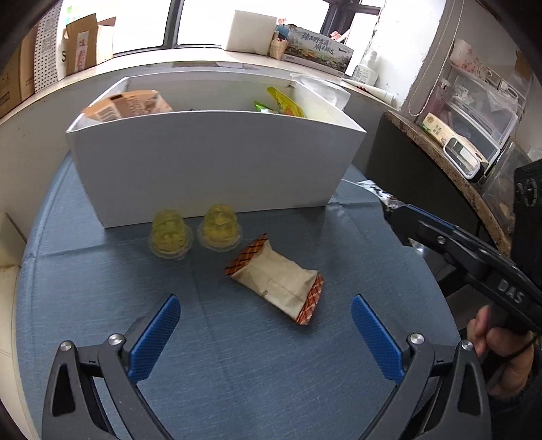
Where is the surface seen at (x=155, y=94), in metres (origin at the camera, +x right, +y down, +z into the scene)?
(-0.101, -0.127, 0.137)

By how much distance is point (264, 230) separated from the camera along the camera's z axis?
0.229 meters

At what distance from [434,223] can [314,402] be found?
166 mm

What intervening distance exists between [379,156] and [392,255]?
596 mm

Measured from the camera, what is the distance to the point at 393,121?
0.483 meters

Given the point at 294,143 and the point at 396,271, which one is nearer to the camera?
the point at 294,143

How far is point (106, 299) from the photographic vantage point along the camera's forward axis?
140 mm

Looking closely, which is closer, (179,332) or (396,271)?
(179,332)

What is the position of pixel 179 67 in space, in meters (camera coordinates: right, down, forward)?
(-0.165, -0.314, 0.269)

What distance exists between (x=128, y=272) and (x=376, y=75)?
35.58 inches

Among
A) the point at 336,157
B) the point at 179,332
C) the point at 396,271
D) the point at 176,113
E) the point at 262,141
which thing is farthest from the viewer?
the point at 396,271

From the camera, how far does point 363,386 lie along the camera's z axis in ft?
0.473

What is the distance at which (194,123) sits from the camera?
132 millimetres

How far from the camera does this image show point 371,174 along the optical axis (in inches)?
29.93

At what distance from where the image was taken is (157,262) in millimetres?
177

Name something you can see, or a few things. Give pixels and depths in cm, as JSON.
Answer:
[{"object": "tan wrapped snack", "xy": [276, 279], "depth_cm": 17.5}]

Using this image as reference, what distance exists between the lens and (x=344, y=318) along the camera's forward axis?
186 mm

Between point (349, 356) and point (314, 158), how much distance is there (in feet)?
0.655
